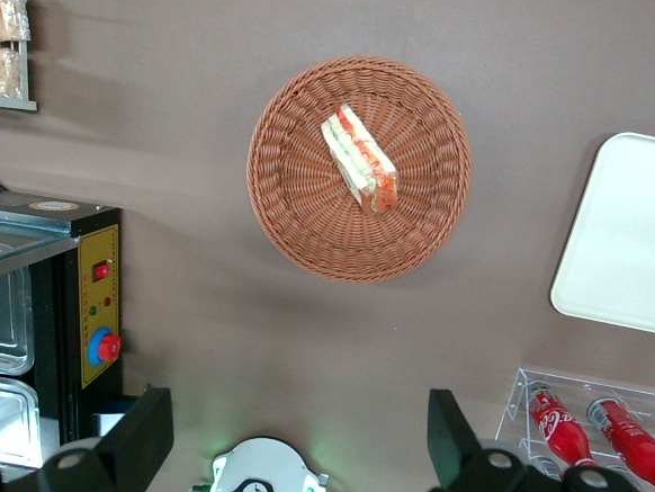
Prompt: From this vantage point, how far off is the spot at pixel <581, 89>? (Unit: millimeters) Return JSON.
Response: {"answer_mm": 572}

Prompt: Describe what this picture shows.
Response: A top-down view of a grey-brown surface with a wrapped item in a round woven basket, a black machine with a yellow control panel on the left, a white tray on the right, red bottles in a clear container, and dark gripper fingers at the bottom edge.

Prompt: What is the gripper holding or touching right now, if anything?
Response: Nothing

Prompt: At what distance from the camera does the basket at <299, 205> appear? (Unit: millimeters) Return JSON.
Response: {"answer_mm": 633}

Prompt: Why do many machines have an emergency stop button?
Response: It lets someone shut the machine down quickly if something goes wrong.

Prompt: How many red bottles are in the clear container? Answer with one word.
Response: Two

